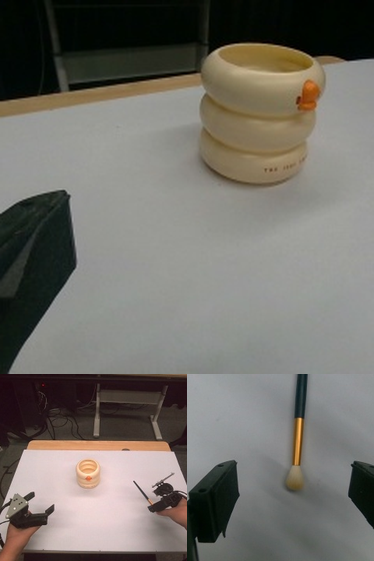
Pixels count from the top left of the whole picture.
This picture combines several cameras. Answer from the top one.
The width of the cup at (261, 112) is 9.6 centimeters.
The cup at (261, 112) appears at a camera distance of 25.6 centimeters.
